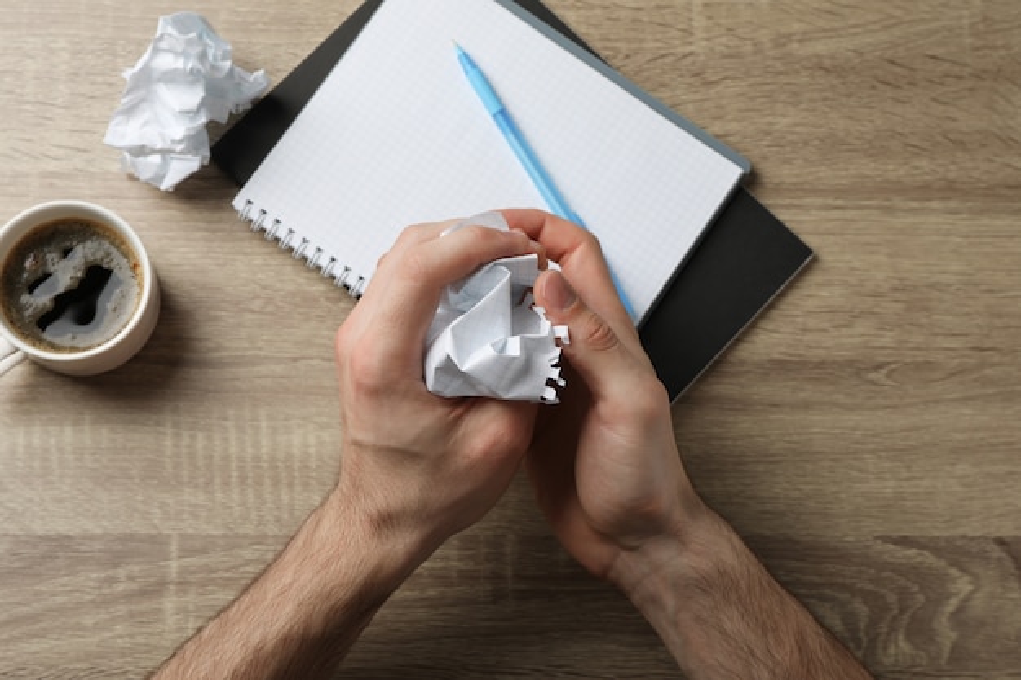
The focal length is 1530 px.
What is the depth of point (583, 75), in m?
0.697
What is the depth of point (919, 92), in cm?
70.6
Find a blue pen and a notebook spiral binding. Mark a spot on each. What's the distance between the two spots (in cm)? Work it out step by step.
Blue pen: at (525, 154), depth ≈ 68.9 cm
Notebook spiral binding: at (302, 248), depth ≈ 68.1 cm
Gap across the image ≈ 10.8 cm
Depth gap = 68.9 - 68.1 = 0.8 cm
Straight-line distance = √(gap across the image² + depth gap²) = √(10.8² + 0.8²) = 10.8 cm
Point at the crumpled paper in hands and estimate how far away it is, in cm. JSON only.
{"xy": [495, 333], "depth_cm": 57.4}
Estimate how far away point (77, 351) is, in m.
0.655
